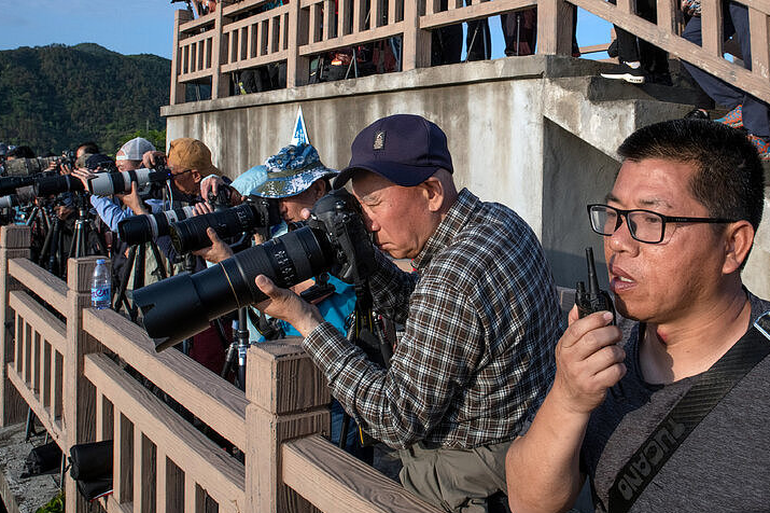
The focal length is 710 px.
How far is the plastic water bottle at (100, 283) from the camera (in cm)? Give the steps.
Edges: (100, 258), (100, 309)
Actual span: about 23.2 cm
Span in pixels = 309 - 258 = 51 px
Depth = focal length * actual span / span in pixels = 710 * 23.2 / 51 = 323.0 cm
